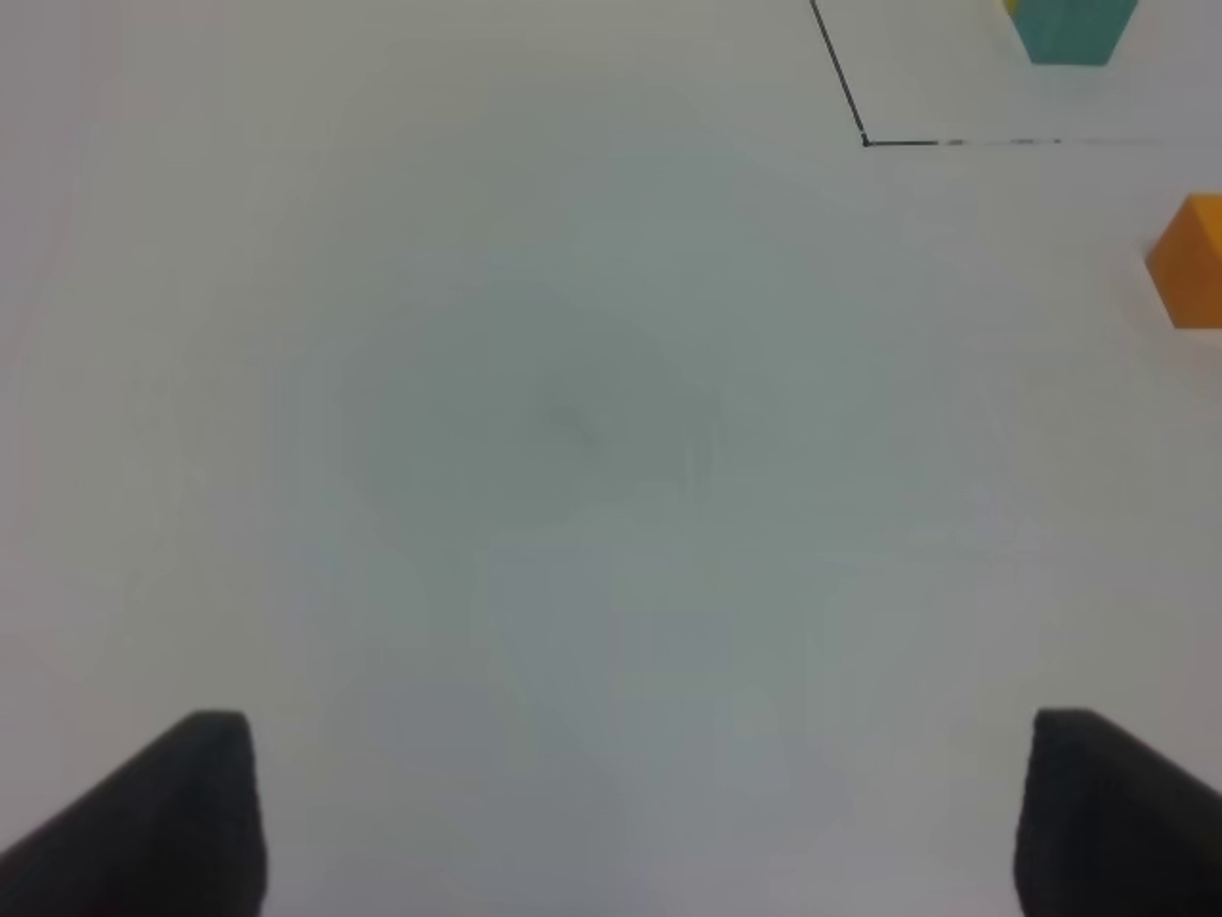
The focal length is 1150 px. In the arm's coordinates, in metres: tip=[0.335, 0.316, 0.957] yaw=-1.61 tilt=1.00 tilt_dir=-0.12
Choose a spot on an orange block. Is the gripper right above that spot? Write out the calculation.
Orange block: at (1186, 258)
Spot straight below the gripper: below the image
Offset right in the image ≈ 0.259 m
Offset up in the image ≈ 0.295 m
Image right, in the arm's axes = (cos(yaw), sin(yaw)) = (cos(-1.61), sin(-1.61)) = (-0.039, -0.999)
Image up, in the arm's axes = (-sin(yaw), cos(yaw)) = (0.999, -0.039)
Move = offset right × image right + offset up × image up = 0.259 × (-0.039, -0.999) + 0.295 × (0.999, -0.039) = (0.285, -0.270) m
Goal = tip + move = (0.335, 0.316) + (0.285, -0.270) = (0.620, 0.046) m
Distance to move = √(0.285² + (-0.270)²) = 0.393 m
Lined up (within 0.02 m)? 0.393 ≥ 0.02, so no
